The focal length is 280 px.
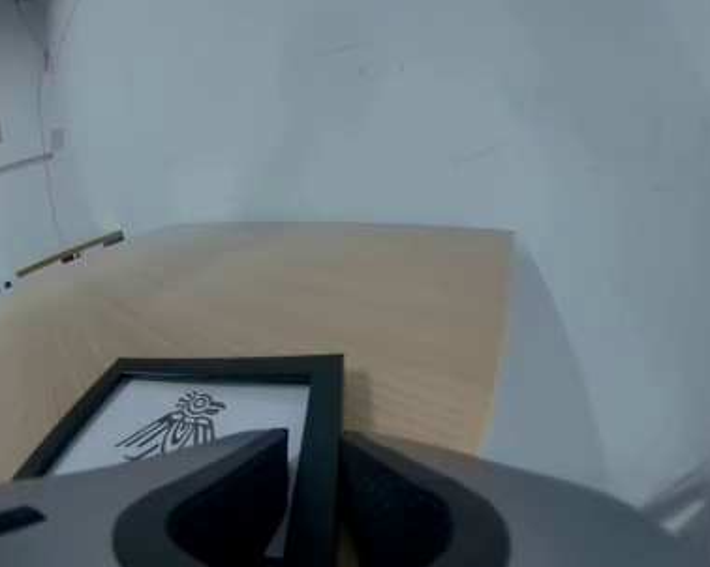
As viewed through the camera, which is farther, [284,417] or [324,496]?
[284,417]

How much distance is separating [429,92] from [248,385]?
1.302ft

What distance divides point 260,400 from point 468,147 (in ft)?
1.228

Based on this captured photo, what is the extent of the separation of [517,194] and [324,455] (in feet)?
1.219

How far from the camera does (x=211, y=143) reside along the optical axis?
561 millimetres

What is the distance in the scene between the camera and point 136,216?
2.983 ft

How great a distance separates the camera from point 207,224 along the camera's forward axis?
0.651 metres

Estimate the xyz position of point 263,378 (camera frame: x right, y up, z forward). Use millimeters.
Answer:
(-44, -47, 130)

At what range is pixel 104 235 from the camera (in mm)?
1050

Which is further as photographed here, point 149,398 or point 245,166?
point 245,166

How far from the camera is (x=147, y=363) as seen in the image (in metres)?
0.135

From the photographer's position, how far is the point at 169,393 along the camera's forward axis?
125 millimetres

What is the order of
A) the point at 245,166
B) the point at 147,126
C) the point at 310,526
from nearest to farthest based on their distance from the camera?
the point at 310,526 < the point at 245,166 < the point at 147,126

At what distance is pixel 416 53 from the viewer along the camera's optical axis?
320 millimetres

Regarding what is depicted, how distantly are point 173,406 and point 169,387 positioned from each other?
1.3cm

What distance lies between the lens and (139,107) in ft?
2.107

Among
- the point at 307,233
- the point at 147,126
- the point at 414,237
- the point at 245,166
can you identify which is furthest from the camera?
the point at 147,126

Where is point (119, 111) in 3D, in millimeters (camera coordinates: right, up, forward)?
(-799, 620, 709)

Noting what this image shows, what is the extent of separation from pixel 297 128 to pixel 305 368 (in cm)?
44.8

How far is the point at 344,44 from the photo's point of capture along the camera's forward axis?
1.153ft

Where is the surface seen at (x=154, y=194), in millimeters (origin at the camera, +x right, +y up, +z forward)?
(-643, 301, 772)

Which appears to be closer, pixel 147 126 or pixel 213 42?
pixel 213 42

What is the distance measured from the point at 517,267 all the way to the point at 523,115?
193 mm
